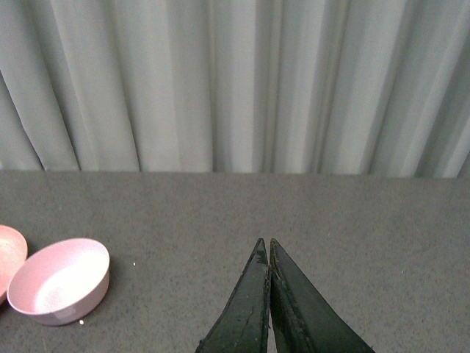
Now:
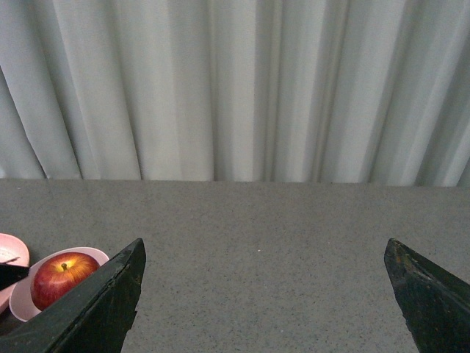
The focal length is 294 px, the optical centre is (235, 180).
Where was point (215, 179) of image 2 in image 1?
[214, 171]
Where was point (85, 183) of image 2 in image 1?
[83, 174]
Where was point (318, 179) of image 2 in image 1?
[318, 170]
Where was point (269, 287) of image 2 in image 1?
hidden
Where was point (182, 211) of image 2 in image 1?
[181, 202]
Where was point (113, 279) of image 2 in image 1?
on the gripper
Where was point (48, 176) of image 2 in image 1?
[45, 168]
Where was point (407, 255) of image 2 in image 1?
on the gripper
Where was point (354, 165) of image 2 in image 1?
[354, 156]
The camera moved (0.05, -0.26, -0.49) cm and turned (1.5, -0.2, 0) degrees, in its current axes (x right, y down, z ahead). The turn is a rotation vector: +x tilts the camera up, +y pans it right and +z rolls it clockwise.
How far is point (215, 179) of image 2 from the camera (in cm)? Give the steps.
In image 1: (214, 171)
Lens distortion: small
Corrected for the turn = (214, 171) rotated by (-1.5, 0.2, 0) degrees = (215, 179)
Parallax in x = 215 - 215 = 0 px, too small to triangulate
Depth by eye ≈ 73.9 cm
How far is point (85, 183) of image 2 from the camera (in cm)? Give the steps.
In image 1: (83, 174)
Lens distortion: small
Corrected for the turn = (83, 174) rotated by (-1.5, 0.2, 0) degrees = (84, 182)
Parallax in x = 84 - 85 = -1 px, too small to triangulate
Depth by eye ≈ 69.0 cm
